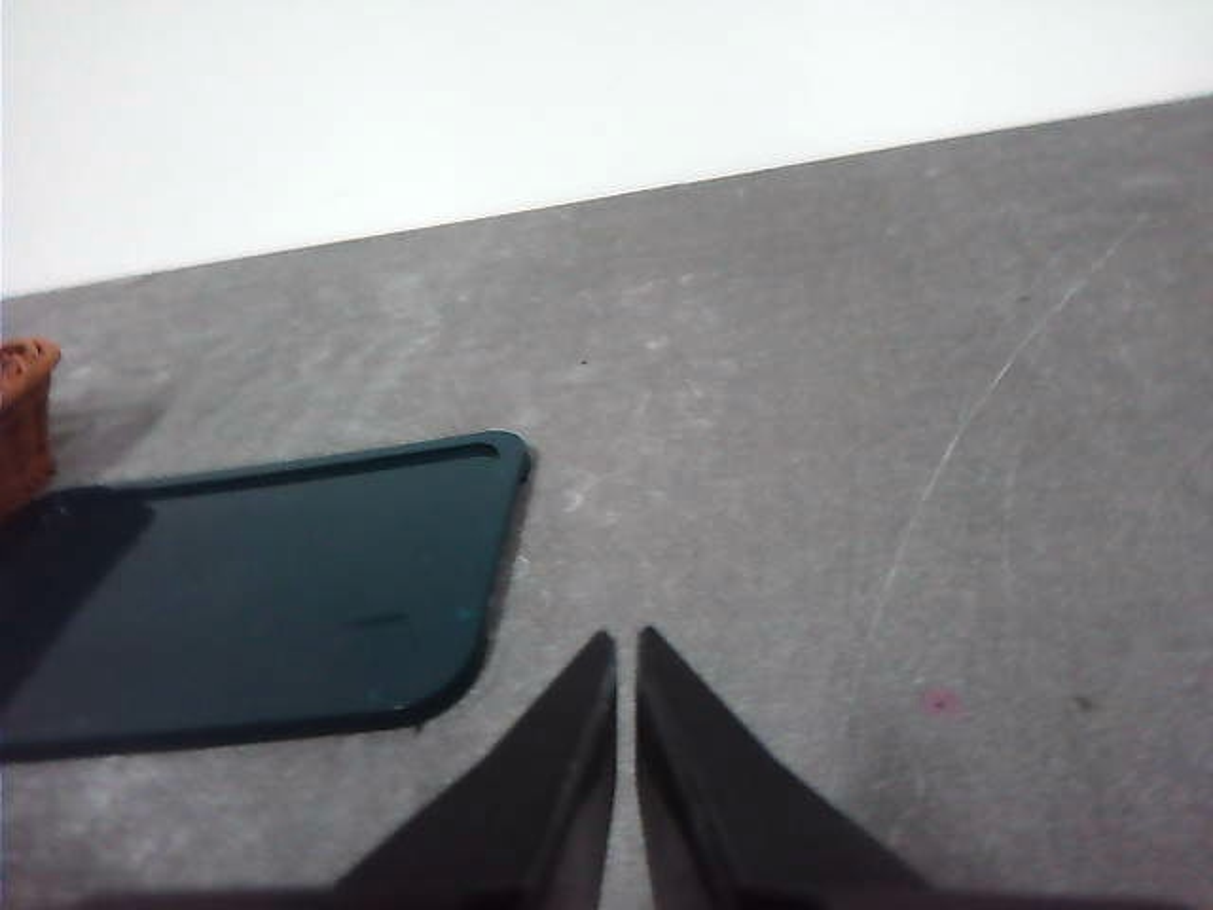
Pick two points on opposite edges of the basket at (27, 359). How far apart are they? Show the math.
Real span ≈ 8.4 cm
Opposite edges: (30, 340), (30, 499)
Span in pixels = 499 - 340 = 159 px
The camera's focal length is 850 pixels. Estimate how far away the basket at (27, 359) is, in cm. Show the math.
Depth = focal length * real span / span in pixels = 850 * 8.4 / 159 = 44.9 cm
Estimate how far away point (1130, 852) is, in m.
0.199
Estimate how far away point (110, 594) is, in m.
0.361
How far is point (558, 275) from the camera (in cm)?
57.2
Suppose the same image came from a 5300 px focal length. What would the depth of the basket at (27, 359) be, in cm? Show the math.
Depth = focal length * real span / span in pixels = 5300 * 8.4 / 159 = 280.0 cm
